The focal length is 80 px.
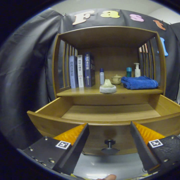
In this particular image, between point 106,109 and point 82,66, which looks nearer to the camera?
point 106,109

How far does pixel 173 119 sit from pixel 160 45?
386mm

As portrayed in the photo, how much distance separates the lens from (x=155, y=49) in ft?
1.687

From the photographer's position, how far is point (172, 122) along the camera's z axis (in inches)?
3.99

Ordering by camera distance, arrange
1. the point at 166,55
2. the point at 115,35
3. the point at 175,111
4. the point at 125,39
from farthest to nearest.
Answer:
the point at 166,55, the point at 125,39, the point at 115,35, the point at 175,111

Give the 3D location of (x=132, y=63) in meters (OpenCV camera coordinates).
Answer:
(0.342, -0.266, 0.581)

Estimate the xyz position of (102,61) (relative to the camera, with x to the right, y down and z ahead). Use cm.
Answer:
(9.0, -26.8, 64.0)

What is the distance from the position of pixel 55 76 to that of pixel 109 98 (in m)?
0.325

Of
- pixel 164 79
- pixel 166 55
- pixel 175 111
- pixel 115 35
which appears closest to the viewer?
pixel 175 111

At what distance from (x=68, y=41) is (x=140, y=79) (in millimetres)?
549

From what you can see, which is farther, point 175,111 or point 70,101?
point 70,101

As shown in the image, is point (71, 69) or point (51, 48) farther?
point (51, 48)

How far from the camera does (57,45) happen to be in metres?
0.348

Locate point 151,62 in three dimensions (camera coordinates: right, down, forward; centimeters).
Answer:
(36.2, -20.5, 36.8)

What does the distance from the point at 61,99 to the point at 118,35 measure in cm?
51.9

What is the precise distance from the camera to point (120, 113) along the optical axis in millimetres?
364

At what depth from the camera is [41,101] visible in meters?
0.705

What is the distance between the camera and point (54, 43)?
0.335 meters

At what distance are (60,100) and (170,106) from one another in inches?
19.86

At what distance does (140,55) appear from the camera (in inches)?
20.58

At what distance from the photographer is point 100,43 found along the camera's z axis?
0.512 metres

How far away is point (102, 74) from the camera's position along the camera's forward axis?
1.890ft

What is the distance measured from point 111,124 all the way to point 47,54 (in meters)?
0.905
